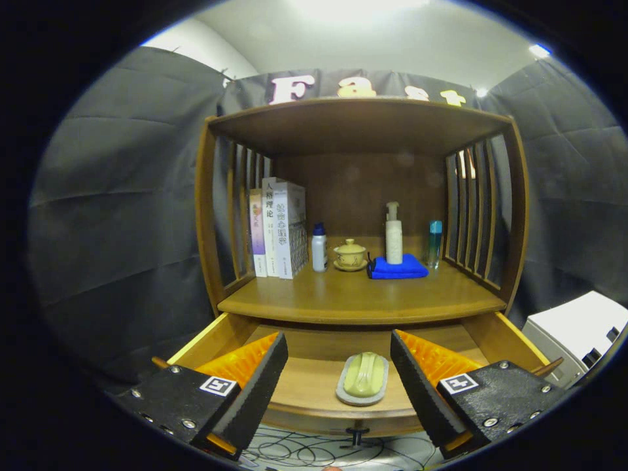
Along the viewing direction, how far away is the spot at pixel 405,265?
The camera is 47.8 cm from the spot at pixel 405,265.
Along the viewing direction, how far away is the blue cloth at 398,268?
The camera is 46.3 cm from the blue cloth at 398,268.
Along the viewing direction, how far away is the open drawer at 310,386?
The camera is 25.8 cm from the open drawer at 310,386.
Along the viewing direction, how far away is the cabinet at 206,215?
The camera is 32.3 cm from the cabinet at 206,215.
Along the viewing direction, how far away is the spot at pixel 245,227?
The camera is 47.2 cm from the spot at pixel 245,227.
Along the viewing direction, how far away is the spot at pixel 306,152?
The camera is 55.3 cm from the spot at pixel 306,152.
